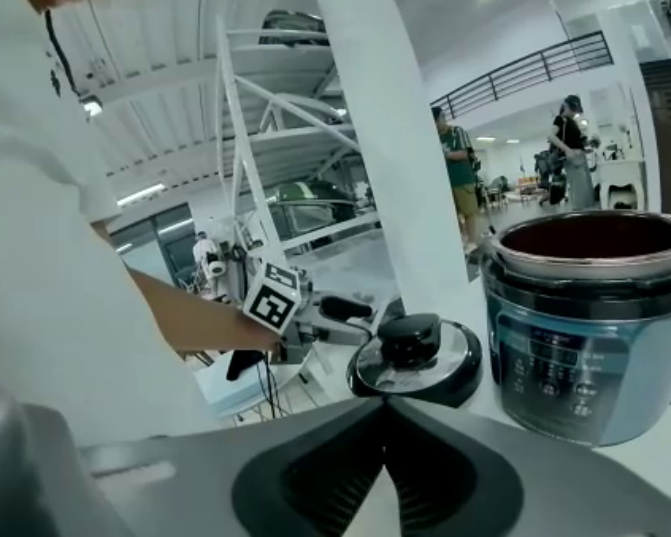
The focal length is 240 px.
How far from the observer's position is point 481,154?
208.97 inches

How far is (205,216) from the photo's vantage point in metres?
5.116

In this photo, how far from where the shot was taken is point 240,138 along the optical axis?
821 mm

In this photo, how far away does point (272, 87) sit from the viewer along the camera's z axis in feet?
3.910

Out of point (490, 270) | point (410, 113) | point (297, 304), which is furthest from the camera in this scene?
point (410, 113)

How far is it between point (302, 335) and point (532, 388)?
0.315 meters

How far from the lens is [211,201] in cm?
517.3

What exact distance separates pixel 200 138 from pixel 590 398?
15.134 ft

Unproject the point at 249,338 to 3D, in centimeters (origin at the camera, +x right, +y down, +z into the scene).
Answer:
(-14.1, 11.0, 38.3)

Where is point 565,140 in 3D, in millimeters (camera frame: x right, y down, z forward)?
(2222, -1382, 1573)

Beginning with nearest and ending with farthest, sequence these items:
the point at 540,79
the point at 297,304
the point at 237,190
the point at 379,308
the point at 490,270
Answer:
the point at 490,270, the point at 297,304, the point at 379,308, the point at 237,190, the point at 540,79

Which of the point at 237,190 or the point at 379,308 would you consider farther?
the point at 237,190

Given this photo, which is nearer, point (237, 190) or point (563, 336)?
point (563, 336)

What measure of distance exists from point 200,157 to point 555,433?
5144 mm

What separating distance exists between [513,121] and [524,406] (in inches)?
273.15

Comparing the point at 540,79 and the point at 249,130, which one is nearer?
the point at 249,130

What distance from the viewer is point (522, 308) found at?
0.154 m

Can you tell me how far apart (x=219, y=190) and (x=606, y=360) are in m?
6.118

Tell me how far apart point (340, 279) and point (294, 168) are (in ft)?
2.783

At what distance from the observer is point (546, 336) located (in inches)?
5.21

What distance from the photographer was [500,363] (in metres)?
0.195

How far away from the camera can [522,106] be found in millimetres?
3922

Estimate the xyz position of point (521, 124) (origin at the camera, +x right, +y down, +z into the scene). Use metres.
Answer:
(4.251, -3.641, 4.223)
